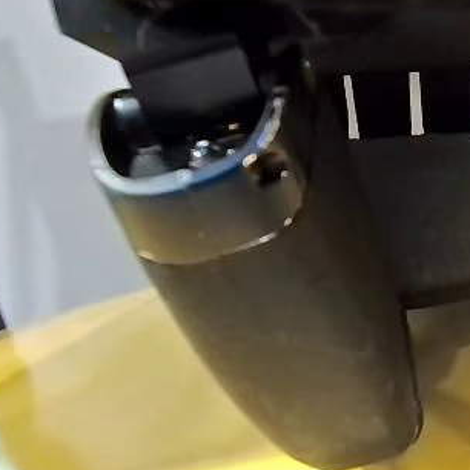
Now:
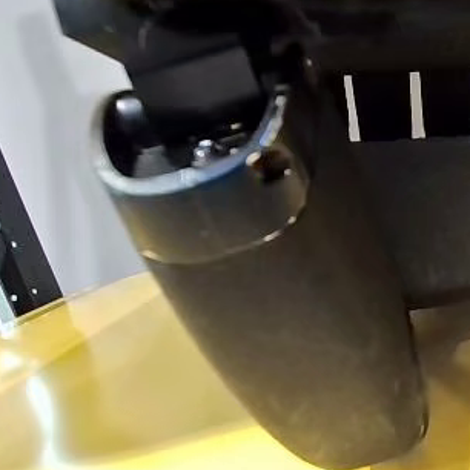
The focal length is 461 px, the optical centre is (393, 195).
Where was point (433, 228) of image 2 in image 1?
moved
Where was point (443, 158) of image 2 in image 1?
on the gripper
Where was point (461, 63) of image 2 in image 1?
on the gripper
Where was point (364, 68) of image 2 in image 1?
on the gripper
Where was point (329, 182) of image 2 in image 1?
on the gripper
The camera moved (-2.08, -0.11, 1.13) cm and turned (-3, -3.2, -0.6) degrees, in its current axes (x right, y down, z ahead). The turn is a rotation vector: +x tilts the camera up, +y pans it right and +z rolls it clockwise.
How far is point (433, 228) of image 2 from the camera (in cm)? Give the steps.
Match in image 1: it moved, so can't triangulate
Depth ≈ 8.3 cm
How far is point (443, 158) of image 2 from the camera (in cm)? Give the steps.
Match in image 1: it moves with the camera, so can't triangulate
Depth ≈ 8.1 cm
